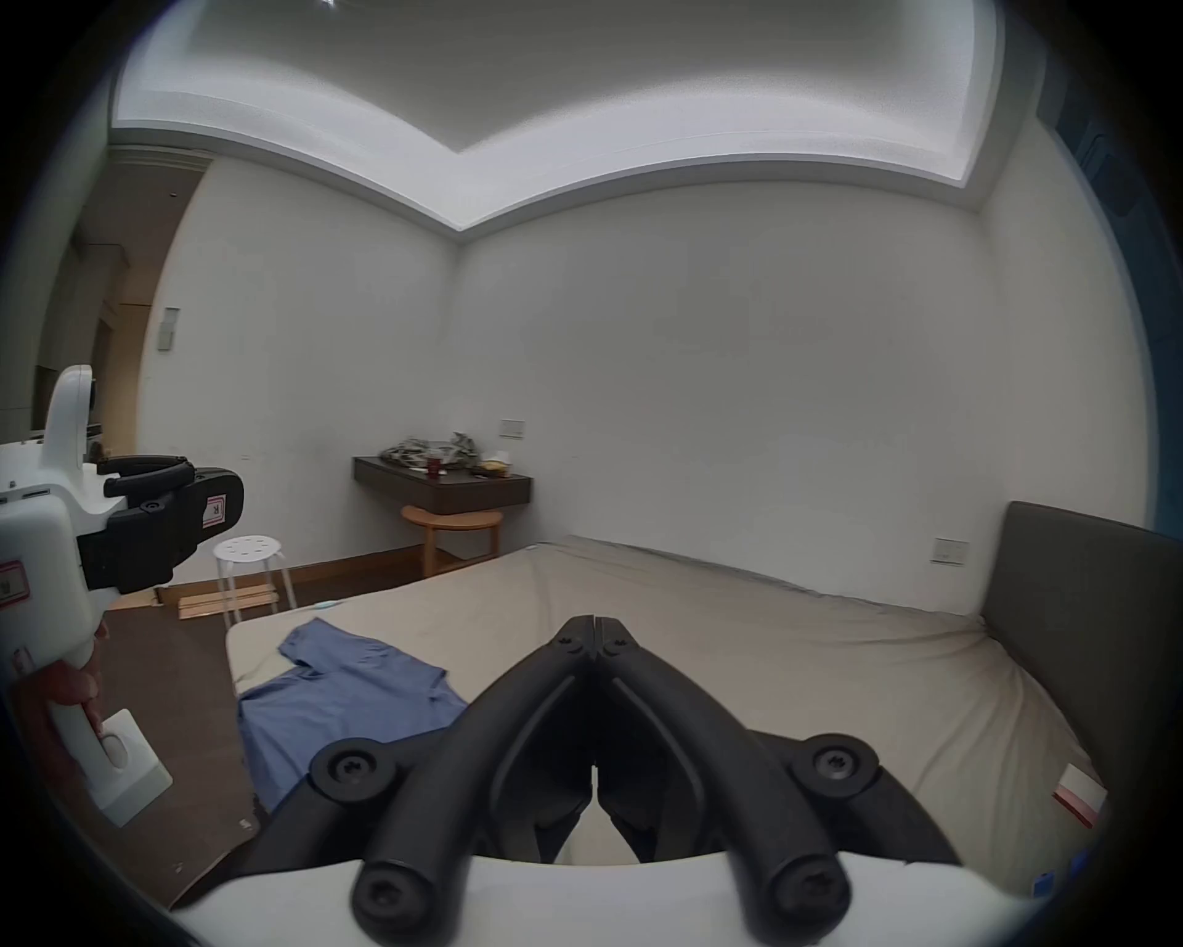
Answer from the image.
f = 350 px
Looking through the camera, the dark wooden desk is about 56.6 inches away.
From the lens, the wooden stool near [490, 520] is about 57.0 inches away.
